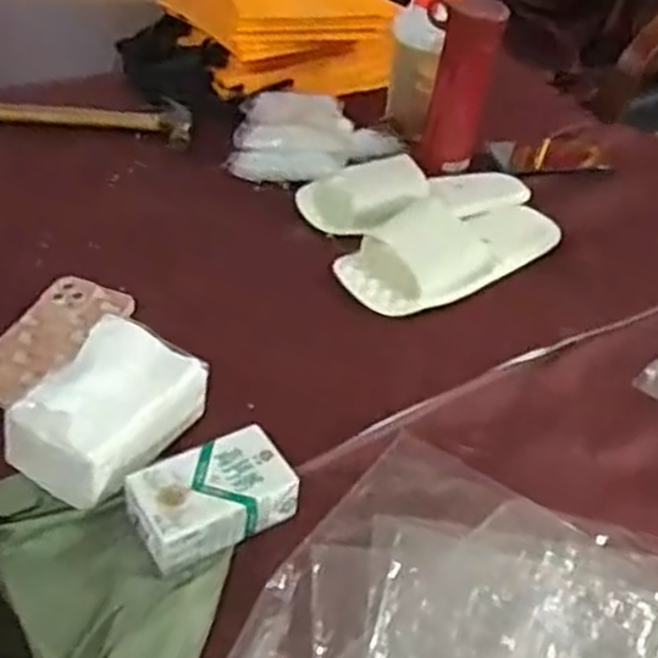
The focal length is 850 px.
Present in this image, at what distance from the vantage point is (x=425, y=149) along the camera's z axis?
3.323 ft

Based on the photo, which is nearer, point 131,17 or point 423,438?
point 423,438

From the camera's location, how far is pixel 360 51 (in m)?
1.136

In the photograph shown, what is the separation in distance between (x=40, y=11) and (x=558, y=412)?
1.207m

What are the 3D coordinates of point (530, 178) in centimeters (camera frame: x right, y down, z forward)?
(23.9, -17.8, 99.5)

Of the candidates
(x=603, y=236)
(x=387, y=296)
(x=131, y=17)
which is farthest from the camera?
(x=131, y=17)

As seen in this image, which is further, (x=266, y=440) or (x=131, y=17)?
(x=131, y=17)

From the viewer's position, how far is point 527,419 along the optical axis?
2.358 ft

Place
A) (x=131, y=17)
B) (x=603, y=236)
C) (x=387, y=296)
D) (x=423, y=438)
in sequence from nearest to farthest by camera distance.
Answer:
(x=423, y=438), (x=387, y=296), (x=603, y=236), (x=131, y=17)

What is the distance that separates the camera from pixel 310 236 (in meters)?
0.880

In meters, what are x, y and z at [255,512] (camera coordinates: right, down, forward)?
(-0.051, 0.128, 0.595)

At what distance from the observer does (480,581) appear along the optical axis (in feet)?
1.926

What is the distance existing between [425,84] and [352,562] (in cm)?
58.1

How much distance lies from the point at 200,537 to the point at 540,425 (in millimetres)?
305

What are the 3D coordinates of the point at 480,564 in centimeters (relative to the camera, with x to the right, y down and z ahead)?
(10.7, 16.6, 59.9)

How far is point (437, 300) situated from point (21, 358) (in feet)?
1.264

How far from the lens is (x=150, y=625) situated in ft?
1.752

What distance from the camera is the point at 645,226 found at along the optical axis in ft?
3.070

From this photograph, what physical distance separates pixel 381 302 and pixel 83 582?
37.3cm

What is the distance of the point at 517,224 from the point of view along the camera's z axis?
2.930ft

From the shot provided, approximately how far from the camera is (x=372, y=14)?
1.127m

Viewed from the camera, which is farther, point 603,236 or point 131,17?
point 131,17

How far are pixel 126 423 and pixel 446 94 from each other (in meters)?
0.558
